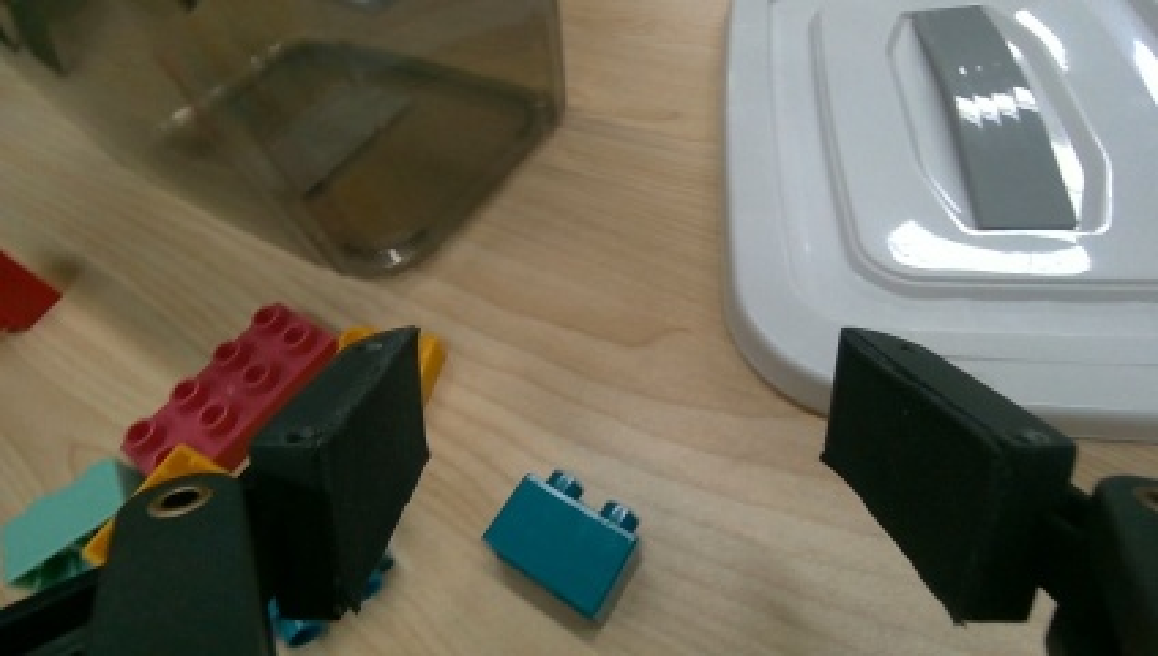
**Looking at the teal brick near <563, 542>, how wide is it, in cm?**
Something like 1.9 centimetres.

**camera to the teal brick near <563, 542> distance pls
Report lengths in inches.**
Roughly 5.2 inches from the viewpoint.

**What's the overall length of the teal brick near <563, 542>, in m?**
Best guess, 0.032 metres.

